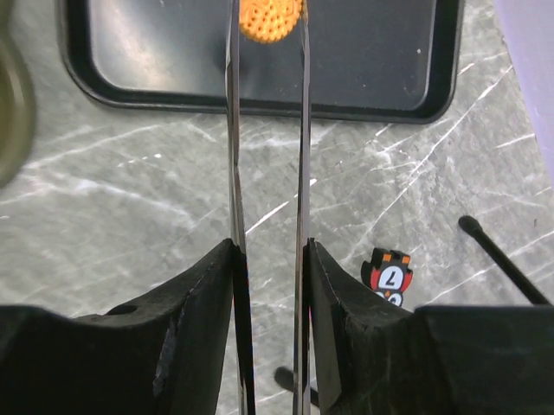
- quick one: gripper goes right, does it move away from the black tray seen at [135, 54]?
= Yes.
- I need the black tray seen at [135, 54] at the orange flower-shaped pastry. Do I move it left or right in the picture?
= right
